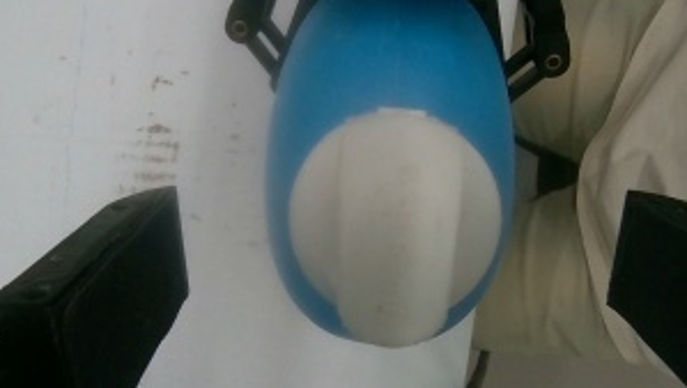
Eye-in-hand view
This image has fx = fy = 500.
Give me the range from the camera to the spot at pixel x=630, y=138.
The camera is 0.433 metres from the spot at pixel x=630, y=138.
If you stretched a string from the spot at pixel x=630, y=138 straight to the white cap @ x=394, y=221, how long would it be?
Somewhere around 0.434 metres.
Which is the far one, the spot at pixel x=593, y=164 or the spot at pixel x=421, y=109?
The spot at pixel x=593, y=164 is the more distant one.
Which one's nearer, the white cap @ x=394, y=221 or the spot at pixel x=217, y=166?
Closer: the white cap @ x=394, y=221
What's the z-distance of the spot at pixel x=246, y=336 from the camera?
Roughly 0.372 metres.
